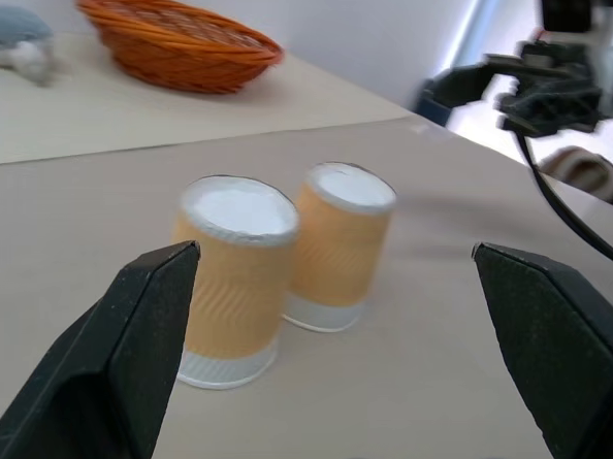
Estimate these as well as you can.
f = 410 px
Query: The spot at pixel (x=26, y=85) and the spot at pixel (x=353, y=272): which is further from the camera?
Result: The spot at pixel (x=26, y=85)
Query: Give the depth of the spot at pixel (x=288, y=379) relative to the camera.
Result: 21.2 centimeters
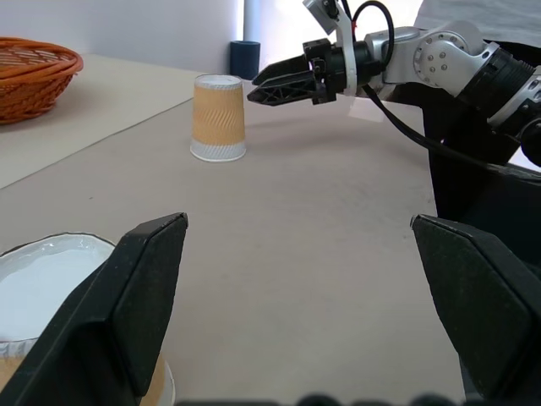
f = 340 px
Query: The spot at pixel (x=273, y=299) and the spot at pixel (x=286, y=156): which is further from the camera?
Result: The spot at pixel (x=286, y=156)
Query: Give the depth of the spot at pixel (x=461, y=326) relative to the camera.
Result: 7.8 centimeters
